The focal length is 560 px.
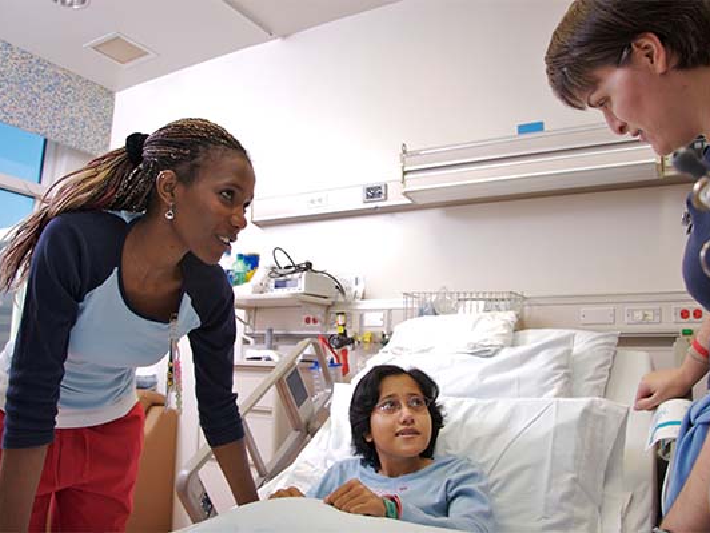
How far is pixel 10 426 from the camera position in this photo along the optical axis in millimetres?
1075

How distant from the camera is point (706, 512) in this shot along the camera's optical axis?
0.52 m

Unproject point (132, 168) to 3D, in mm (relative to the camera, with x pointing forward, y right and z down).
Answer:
(1379, -548, -240)

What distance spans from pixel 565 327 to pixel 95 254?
6.71ft

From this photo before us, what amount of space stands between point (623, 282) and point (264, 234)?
2.09 metres

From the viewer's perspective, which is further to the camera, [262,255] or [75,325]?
[262,255]

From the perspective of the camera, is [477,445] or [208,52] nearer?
[477,445]

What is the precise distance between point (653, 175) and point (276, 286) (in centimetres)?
189

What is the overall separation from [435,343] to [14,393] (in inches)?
63.9

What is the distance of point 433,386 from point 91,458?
1.07 metres

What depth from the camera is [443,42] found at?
123 inches

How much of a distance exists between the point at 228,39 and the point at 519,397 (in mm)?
3025

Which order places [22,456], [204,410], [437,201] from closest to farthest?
[22,456]
[204,410]
[437,201]

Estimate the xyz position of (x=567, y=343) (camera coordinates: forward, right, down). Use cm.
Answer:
(216, 82, 30)

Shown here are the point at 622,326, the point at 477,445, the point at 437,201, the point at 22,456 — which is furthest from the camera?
the point at 437,201

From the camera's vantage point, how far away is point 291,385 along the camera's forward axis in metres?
2.22

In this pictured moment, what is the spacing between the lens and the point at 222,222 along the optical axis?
4.23ft

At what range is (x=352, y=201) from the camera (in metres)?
3.16

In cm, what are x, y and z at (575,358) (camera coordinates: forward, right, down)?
(216, 85, 36)

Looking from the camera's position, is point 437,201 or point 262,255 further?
point 262,255

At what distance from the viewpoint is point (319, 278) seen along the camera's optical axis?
9.87 feet

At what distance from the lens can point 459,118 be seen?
2.99 m

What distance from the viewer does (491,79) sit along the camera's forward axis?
2920 mm
